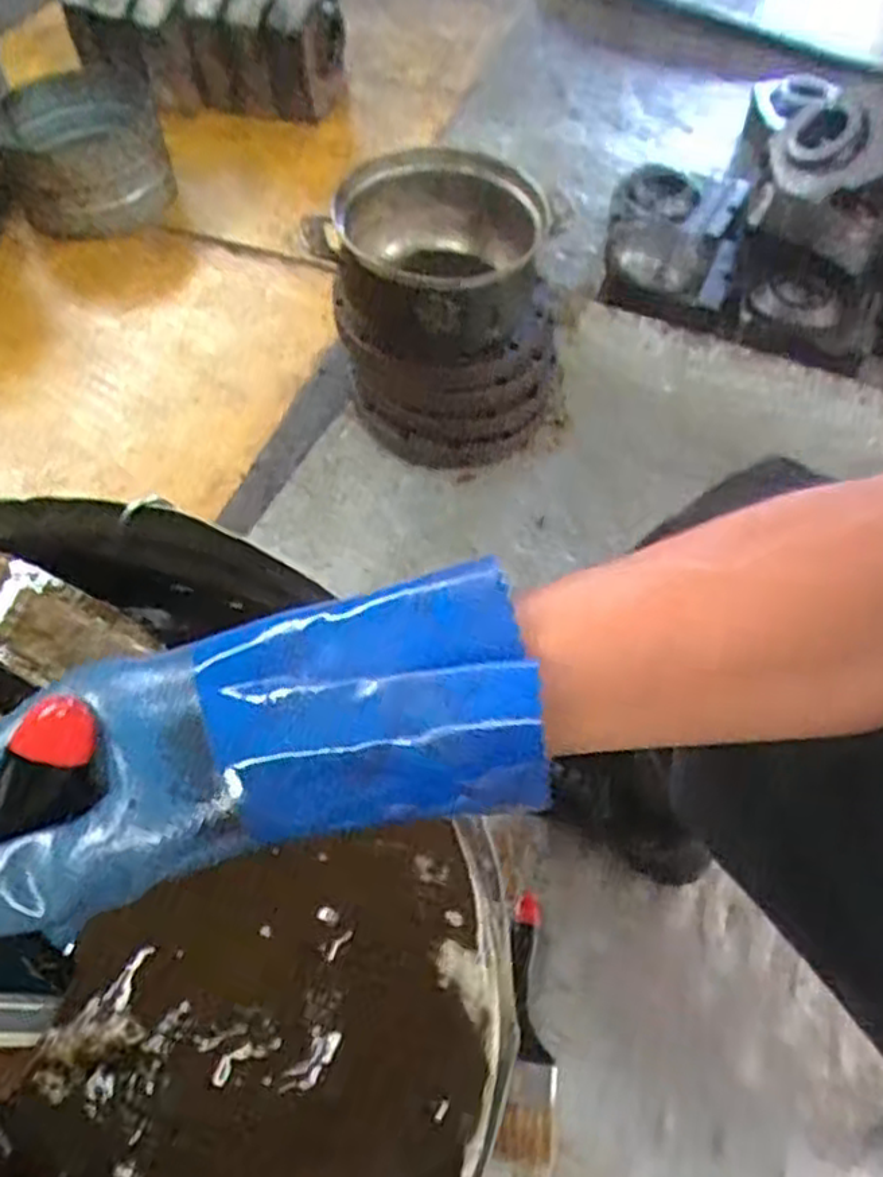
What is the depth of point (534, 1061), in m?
0.76
